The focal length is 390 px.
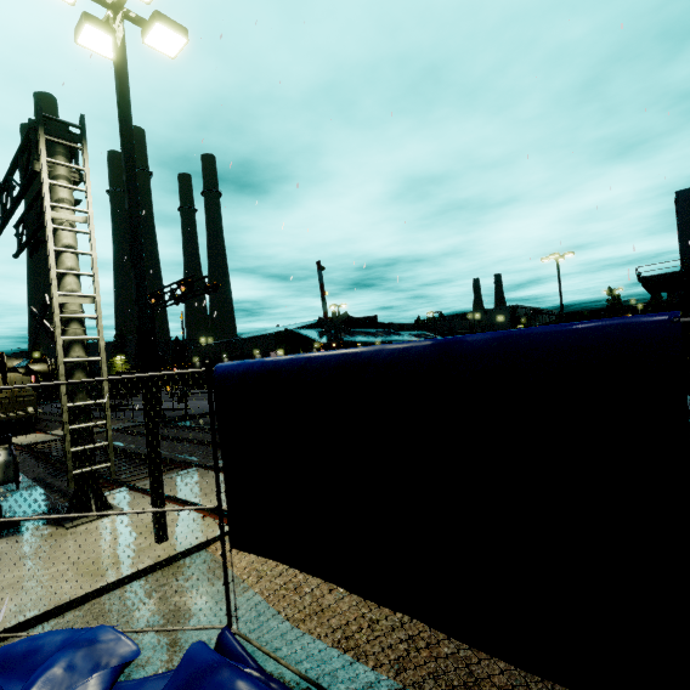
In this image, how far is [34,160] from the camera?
8734 mm

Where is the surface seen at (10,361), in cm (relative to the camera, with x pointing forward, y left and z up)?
(840, 709, -38)

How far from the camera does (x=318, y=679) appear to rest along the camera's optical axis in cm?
374

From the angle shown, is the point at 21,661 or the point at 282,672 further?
the point at 21,661

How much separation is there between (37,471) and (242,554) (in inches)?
521

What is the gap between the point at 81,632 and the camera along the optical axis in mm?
4497

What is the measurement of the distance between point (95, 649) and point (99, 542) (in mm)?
3627

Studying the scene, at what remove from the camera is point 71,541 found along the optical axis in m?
7.43

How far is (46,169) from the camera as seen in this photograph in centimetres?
845

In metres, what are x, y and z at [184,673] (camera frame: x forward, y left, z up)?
(3.57, 1.51, -3.09)

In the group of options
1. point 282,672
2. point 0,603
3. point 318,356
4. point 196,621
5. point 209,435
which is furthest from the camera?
point 209,435

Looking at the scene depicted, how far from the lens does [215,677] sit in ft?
10.9

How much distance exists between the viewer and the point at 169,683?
11.9 feet

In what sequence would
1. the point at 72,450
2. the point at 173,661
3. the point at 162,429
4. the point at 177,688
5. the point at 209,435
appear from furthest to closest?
the point at 162,429, the point at 209,435, the point at 72,450, the point at 173,661, the point at 177,688

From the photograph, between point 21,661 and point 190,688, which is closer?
point 190,688

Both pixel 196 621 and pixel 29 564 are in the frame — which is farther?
pixel 29 564

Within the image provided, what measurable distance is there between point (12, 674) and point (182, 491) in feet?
19.3

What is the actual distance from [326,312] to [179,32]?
1081cm

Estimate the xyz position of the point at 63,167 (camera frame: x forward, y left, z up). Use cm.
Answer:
(896, 627, 394)

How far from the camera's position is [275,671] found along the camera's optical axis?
12.8 feet

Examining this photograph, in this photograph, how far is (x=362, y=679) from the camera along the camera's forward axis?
145 inches

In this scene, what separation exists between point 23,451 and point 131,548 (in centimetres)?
1764

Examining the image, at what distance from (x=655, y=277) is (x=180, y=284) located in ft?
120
